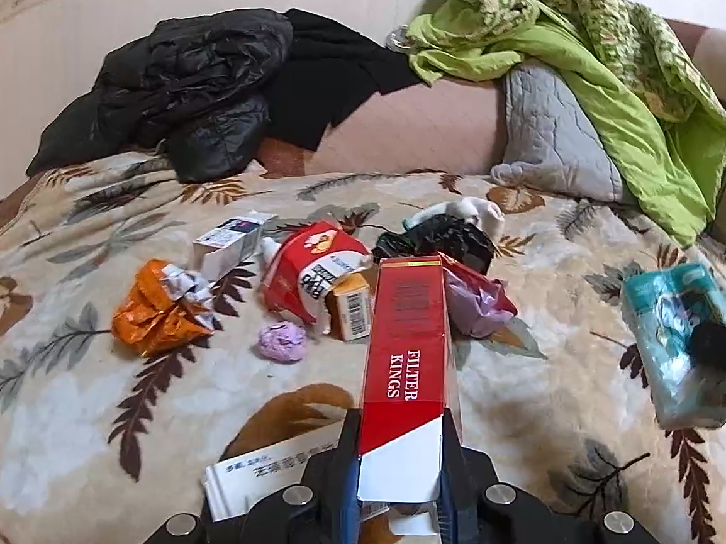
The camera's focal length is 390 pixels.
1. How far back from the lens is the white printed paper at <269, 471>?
Roughly 17 centimeters
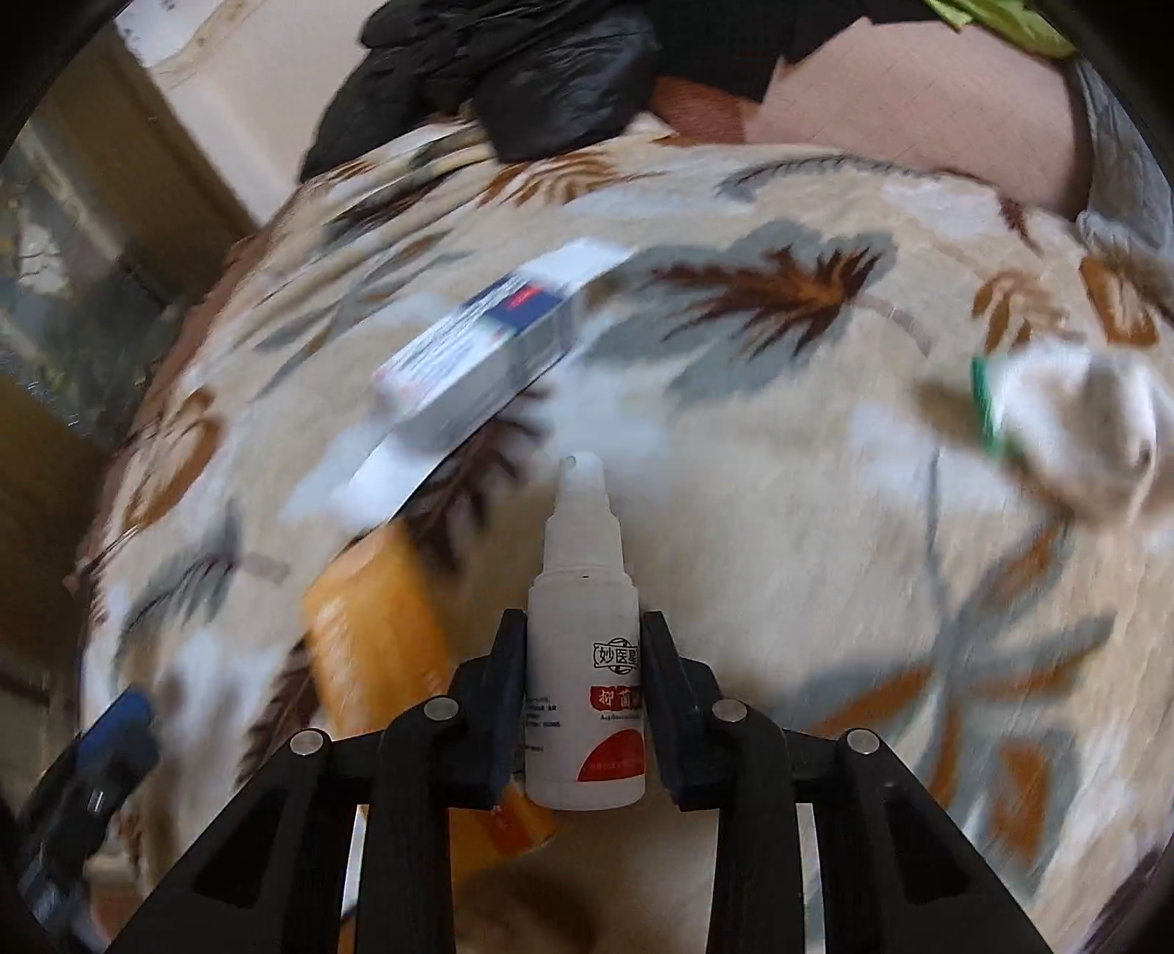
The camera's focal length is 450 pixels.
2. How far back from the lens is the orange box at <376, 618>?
Roughly 12 centimeters
